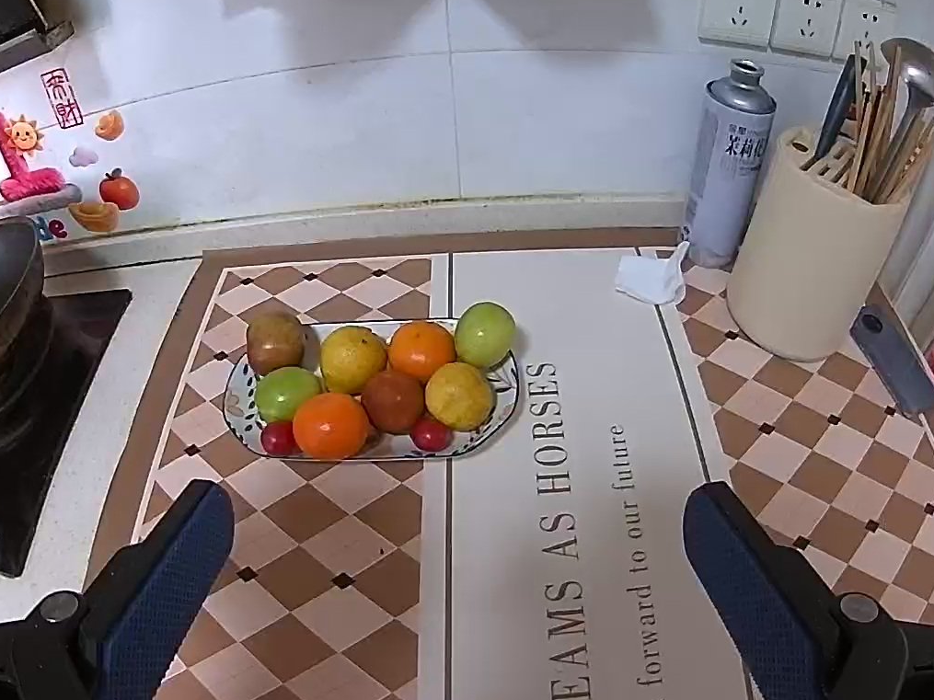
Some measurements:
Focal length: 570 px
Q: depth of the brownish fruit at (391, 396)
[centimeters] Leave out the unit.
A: 46.4
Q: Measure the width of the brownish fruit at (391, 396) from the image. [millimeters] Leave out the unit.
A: 50
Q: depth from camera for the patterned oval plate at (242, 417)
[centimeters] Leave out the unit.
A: 50.3
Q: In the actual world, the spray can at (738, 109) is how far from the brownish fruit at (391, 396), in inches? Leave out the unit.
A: 17.1
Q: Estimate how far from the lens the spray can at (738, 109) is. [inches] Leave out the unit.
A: 19.3
